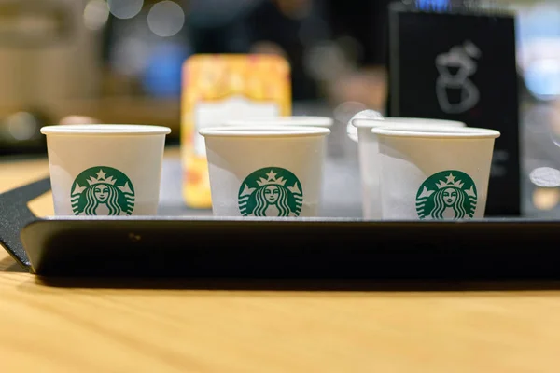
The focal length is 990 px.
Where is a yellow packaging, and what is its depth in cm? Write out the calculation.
Pixel: (224, 103)
Opposite edges: (183, 196), (259, 54)
Apparent size = sqrt((259 - 183)**2 + (196 - 54)**2) = 161 px
Physical size ~ 11.6 cm
Depth = focal length * physical size / apparent size = 990 * 11.6 / 161 = 71.3 cm
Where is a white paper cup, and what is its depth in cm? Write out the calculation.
Pixel: (105, 169)
Opposite edges: (49, 168), (161, 169)
Apparent size = sqrt((161 - 49)**2 + (169 - 168)**2) = 112 px
Physical size ~ 5.4 cm
Depth = focal length * physical size / apparent size = 990 * 5.4 / 112 = 47.7 cm
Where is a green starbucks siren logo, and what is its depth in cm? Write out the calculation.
Pixel: (271, 193)
Opposite edges: (238, 195), (302, 192)
Apparent size = sqrt((302 - 238)**2 + (195 - 192)**2) = 64 px
Physical size ~ 3.1 cm
Depth = focal length * physical size / apparent size = 990 * 3.1 / 64 = 48.0 cm
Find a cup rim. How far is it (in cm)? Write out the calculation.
Pixel: (105, 130)
Opposite edges: (41, 130), (170, 130)
Apparent size = 170 - 41 = 129 px
Physical size ~ 6.3 cm
Depth = focal length * physical size / apparent size = 990 * 6.3 / 129 = 48.3 cm
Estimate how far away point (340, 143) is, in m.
0.94
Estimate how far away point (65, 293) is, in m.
0.43
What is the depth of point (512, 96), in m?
0.61
